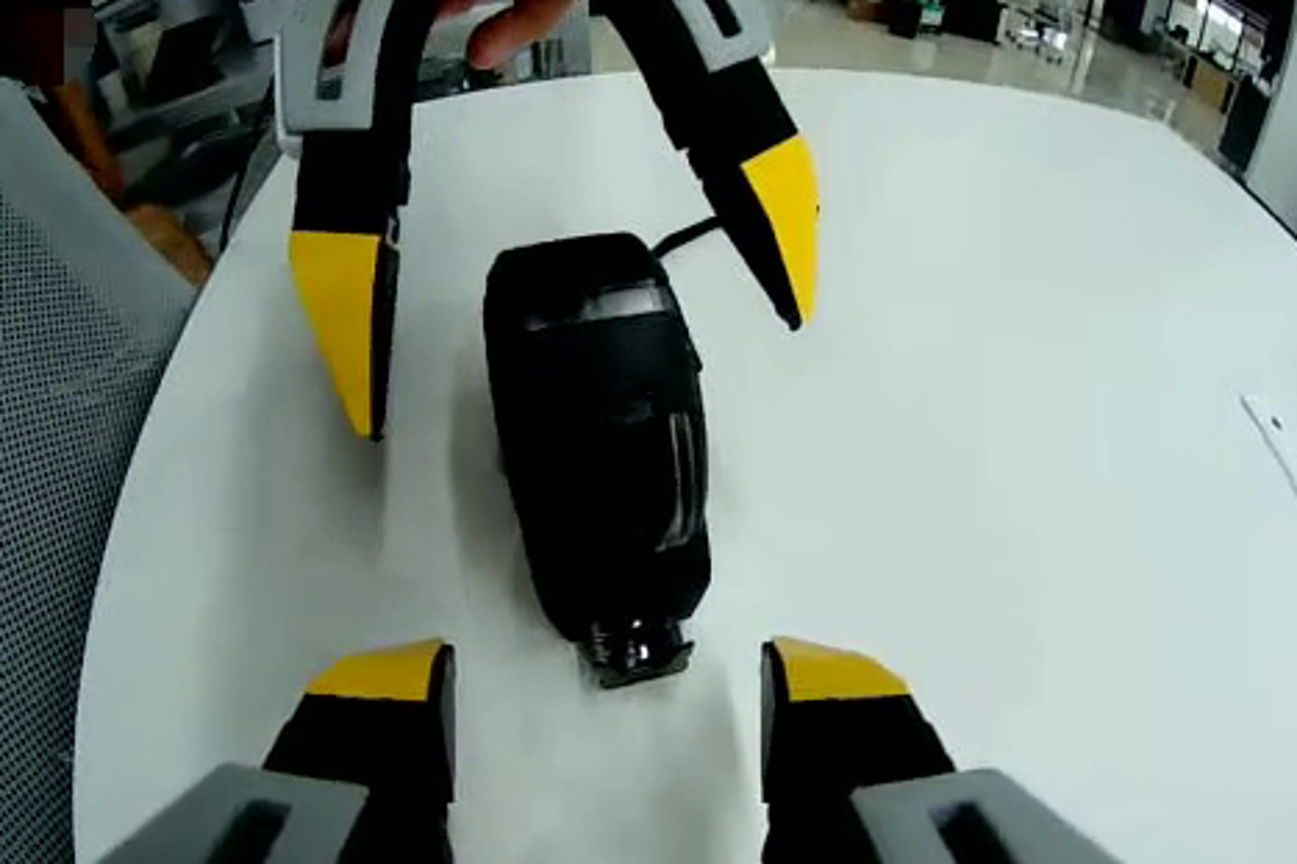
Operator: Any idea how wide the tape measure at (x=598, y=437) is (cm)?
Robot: Approx. 4.1 cm
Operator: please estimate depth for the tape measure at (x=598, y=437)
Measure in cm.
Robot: Approx. 11.1 cm
